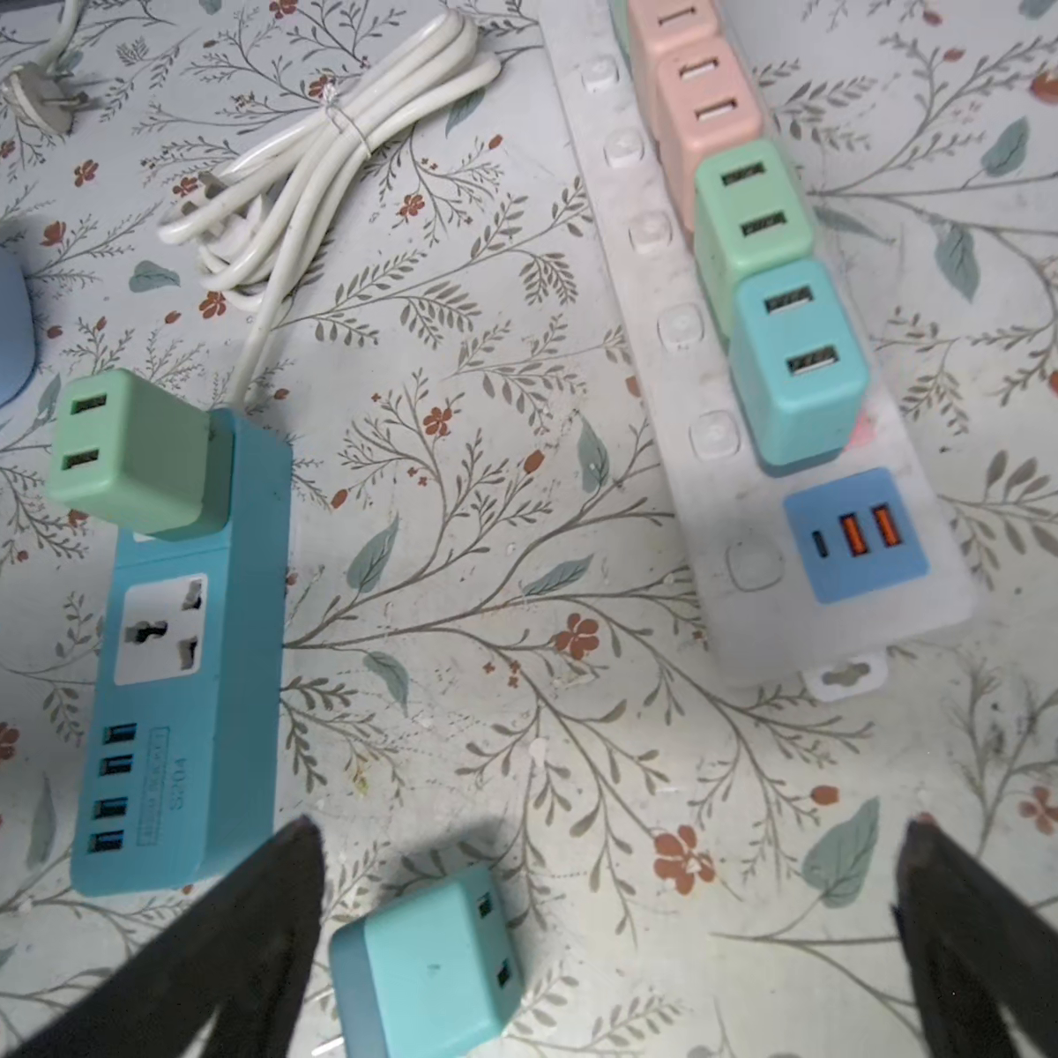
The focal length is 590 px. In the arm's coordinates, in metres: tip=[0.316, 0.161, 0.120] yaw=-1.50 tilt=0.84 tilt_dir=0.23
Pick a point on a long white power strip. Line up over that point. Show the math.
Long white power strip: pixel (775, 633)
Spot straight below the gripper: (662, 800)
Error right in the image ≈ 0.037 m
Error up in the image ≈ 0.044 m
Image right, in the arm's axes = (cos(yaw), sin(yaw)) = (cos(-1.50), sin(-1.50)) = (0.071, -0.997)
Image up, in the arm's axes = (-sin(yaw), cos(yaw)) = (0.997, 0.071)
Move = error right · image right + error up · image up = 0.037 · (0.071, -0.997) + 0.044 · (0.997, 0.071) = (0.046, -0.034) m
New position = tip + move = (0.316, 0.161) + (0.046, -0.034) = (0.362, 0.127) m
Distance to move = √(0.046² + (-0.034)²) = 0.057 m
Lined up to begin with (within 0.02 m)? 0.057 ≥ 0.02, so no
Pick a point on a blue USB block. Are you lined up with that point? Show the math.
Blue USB block: pixel (428, 986)
Spot straight below the gripper: (662, 800)
Error right in the image ≈ -0.066 m
Error up in the image ≈ -0.044 m
Image right, in the arm's axes = (cos(yaw), sin(yaw)) = (cos(-1.50), sin(-1.50)) = (0.071, -0.997)
Image up, in the arm's axes = (-sin(yaw), cos(yaw)) = (0.997, 0.071)
Move = error right · image right + error up · image up = -0.066 · (0.071, -0.997) + (-0.044) · (0.997, 0.071) = (-0.049, 0.063) m
New position = tip + move = (0.316, 0.161) + (-0.049, 0.063) = (0.267, 0.224) m
Distance to move = √((-0.049)² + 0.063²) = 0.080 m
Lined up (within 0.02 m)? 0.080 ≥ 0.02, so no
